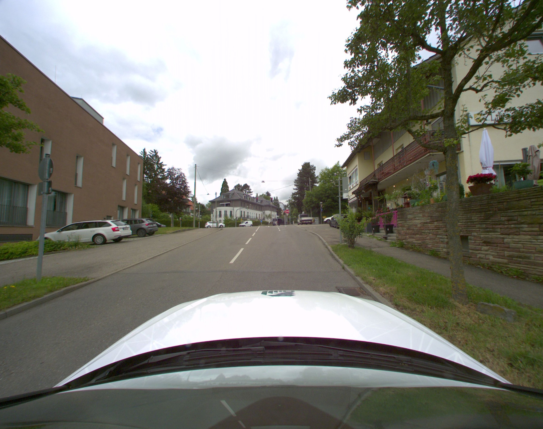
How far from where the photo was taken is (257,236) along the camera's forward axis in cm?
1537

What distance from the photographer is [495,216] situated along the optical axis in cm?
532

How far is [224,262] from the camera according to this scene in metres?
6.92

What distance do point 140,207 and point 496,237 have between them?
33.4 metres

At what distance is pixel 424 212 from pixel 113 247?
1471 cm

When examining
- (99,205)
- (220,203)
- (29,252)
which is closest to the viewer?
(29,252)

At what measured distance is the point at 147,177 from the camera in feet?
203

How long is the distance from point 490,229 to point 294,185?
49747 millimetres

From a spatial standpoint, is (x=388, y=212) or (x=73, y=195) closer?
(x=388, y=212)

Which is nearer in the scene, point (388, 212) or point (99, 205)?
point (388, 212)

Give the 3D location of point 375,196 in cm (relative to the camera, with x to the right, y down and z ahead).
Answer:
(757, -126, 1537)

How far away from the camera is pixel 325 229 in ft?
66.2

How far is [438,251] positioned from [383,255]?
7.11 feet

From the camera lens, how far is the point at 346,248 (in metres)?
7.88

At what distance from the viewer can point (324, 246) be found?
10046 millimetres

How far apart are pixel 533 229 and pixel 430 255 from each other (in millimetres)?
2738

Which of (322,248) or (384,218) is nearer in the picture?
(322,248)

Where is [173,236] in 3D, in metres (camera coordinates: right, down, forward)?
(-8.55, 1.91, 17.04)

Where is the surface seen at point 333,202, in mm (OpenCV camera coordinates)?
(10683, -1882, 37283)

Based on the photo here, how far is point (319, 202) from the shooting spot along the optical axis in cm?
3839

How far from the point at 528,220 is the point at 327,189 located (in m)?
34.3

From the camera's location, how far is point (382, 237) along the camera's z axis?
11.2m

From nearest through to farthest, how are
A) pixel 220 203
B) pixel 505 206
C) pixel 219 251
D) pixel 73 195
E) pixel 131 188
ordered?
pixel 505 206
pixel 219 251
pixel 73 195
pixel 131 188
pixel 220 203
